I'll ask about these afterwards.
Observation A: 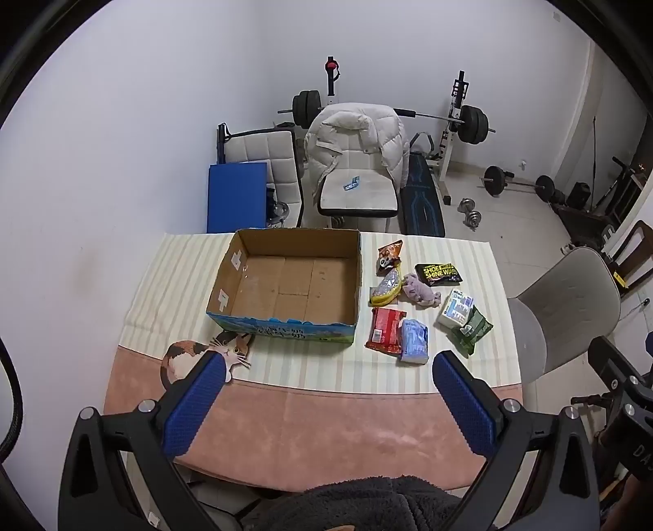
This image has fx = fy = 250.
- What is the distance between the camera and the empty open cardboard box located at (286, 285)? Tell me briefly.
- Roughly 64.9 centimetres.
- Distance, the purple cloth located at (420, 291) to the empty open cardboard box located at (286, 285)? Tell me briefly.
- roughly 34.5 centimetres
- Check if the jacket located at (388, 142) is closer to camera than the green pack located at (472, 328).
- No
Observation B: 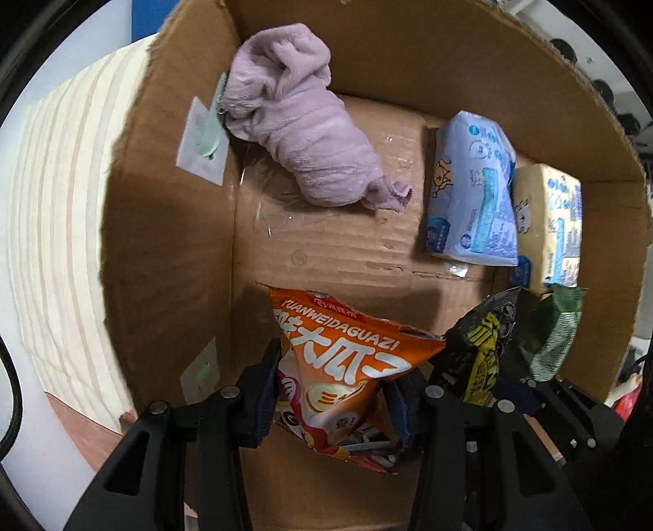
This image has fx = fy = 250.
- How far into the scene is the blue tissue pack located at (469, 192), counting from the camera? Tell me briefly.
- I'd estimate 11.1 centimetres.
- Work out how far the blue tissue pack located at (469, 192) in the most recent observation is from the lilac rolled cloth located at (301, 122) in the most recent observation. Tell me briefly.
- I get 9.0 centimetres.
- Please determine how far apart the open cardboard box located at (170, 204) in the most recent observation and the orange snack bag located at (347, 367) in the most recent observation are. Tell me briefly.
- ~8.7 centimetres
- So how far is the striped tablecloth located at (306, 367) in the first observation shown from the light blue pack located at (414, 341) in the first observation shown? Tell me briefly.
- Roughly 24.7 centimetres in a straight line.
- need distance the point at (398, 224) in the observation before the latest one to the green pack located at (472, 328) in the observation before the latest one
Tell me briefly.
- Roughly 132.2 centimetres in a straight line.
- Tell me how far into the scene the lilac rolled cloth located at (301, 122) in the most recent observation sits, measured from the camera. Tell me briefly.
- Maybe 8.3 centimetres.
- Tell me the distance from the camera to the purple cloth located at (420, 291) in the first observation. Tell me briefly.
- Maybe 58.9 centimetres.
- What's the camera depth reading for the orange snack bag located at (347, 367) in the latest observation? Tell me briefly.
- It's 7.8 centimetres away.
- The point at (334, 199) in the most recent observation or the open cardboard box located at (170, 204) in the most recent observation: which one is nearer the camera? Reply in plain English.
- Going with the open cardboard box located at (170, 204) in the most recent observation.
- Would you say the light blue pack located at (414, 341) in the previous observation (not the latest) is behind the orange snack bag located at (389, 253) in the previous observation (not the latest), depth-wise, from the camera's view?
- No
